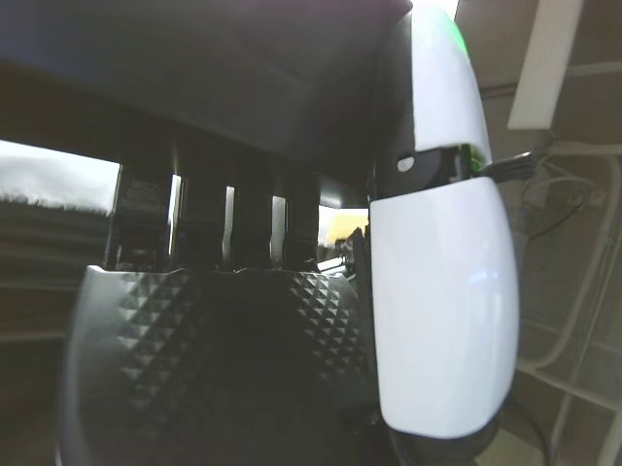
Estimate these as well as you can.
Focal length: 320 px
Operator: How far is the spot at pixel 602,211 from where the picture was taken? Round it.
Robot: ~1.69 m.
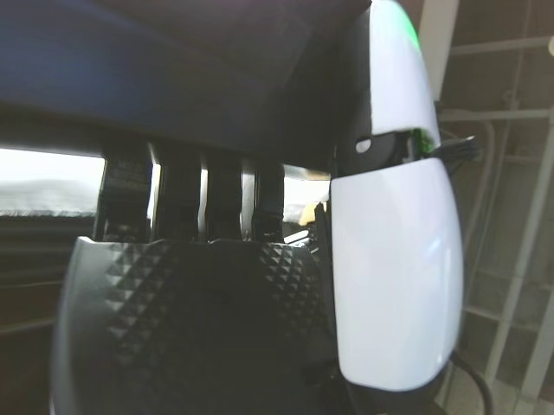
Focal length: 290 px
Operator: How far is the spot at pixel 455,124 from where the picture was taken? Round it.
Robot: ~1.96 m.
